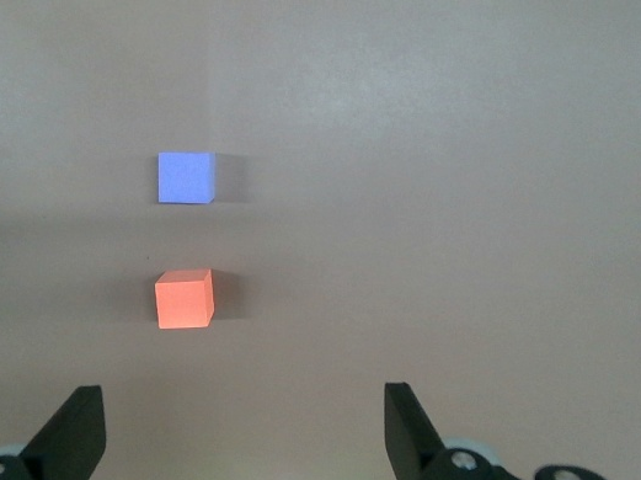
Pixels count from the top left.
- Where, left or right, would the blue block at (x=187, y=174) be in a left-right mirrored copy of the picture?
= right
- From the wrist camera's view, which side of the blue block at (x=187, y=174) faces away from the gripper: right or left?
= left
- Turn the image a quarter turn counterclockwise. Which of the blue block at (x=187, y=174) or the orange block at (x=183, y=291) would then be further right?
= the orange block
